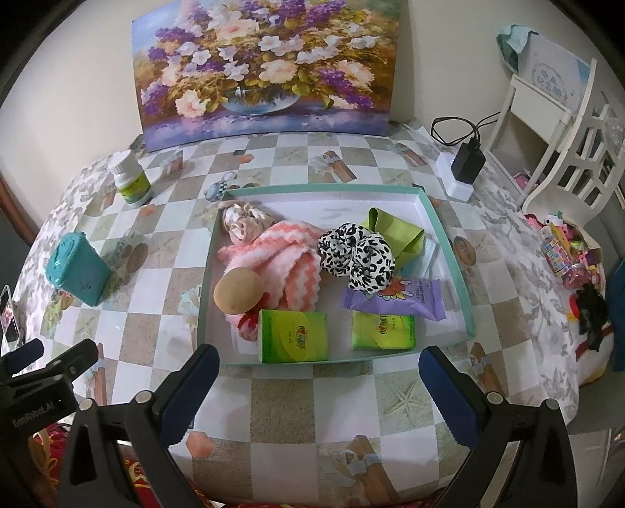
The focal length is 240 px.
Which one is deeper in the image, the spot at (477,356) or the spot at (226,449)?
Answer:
spot at (477,356)
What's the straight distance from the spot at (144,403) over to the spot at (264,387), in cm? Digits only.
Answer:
17.0
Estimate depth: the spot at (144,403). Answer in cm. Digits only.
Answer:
5.8
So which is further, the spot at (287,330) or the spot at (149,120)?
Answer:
spot at (149,120)
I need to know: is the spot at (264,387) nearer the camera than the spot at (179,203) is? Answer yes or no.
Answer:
yes
